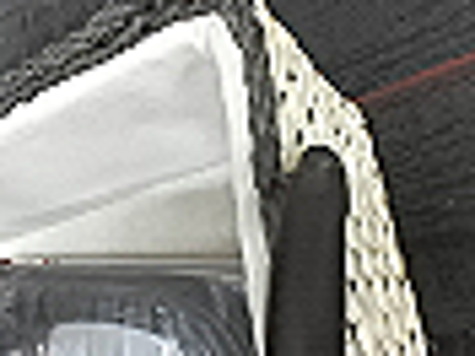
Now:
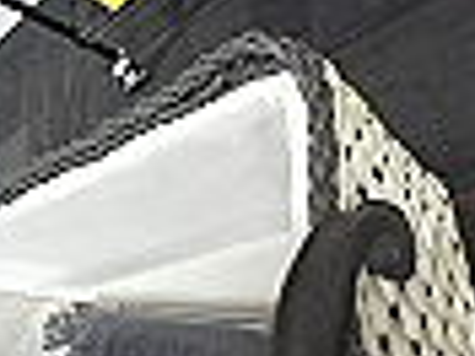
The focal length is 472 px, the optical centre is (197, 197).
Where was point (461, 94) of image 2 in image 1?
out of view
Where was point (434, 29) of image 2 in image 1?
out of view
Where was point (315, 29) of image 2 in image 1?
out of view
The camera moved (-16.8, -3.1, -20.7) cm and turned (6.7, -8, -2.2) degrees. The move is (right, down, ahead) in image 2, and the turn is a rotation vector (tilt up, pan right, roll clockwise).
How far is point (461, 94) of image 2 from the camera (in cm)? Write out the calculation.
Match in image 1: out of view, so can't triangulate
Depth by eye ≈ 72.7 cm
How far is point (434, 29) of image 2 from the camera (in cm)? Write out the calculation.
Match in image 1: out of view, so can't triangulate
Depth by eye ≈ 77.0 cm
